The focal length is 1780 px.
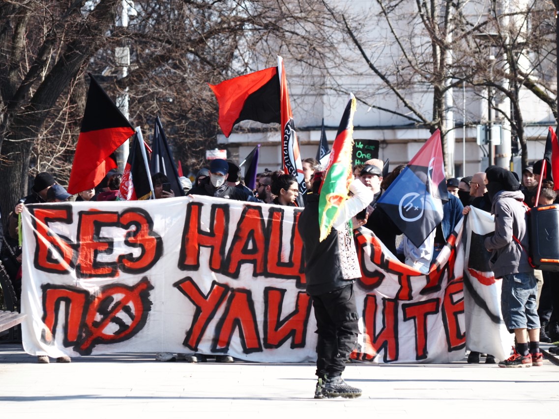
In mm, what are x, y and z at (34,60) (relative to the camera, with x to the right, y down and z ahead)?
(-4316, -2621, 31384)

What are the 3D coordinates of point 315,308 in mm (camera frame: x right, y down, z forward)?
(271, 746, 13468)

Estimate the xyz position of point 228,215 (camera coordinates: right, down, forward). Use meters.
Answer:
(-0.49, 0.06, 17.22)

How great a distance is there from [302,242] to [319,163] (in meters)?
4.92

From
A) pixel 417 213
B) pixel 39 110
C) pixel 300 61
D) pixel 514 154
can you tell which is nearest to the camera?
pixel 417 213

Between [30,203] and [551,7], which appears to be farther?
[551,7]

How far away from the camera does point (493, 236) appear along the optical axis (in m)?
16.0

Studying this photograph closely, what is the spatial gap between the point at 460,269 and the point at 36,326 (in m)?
4.02

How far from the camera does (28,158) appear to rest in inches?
1076

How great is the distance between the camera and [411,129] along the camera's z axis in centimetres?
5734

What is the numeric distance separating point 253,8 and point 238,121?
10.0m

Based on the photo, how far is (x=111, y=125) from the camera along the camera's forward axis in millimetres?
19394

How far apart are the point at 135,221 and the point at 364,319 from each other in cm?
238

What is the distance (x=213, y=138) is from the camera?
59.9 m

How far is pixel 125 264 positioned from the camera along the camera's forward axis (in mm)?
17019

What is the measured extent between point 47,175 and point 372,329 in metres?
3.95

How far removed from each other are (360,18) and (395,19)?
3814 millimetres

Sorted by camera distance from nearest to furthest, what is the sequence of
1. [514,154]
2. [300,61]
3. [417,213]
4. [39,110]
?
[417,213]
[39,110]
[300,61]
[514,154]

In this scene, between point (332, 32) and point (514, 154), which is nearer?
point (332, 32)

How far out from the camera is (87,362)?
660 inches

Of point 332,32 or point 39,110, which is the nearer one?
point 39,110

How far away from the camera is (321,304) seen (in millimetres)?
13320

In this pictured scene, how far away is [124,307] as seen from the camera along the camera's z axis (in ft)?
55.6
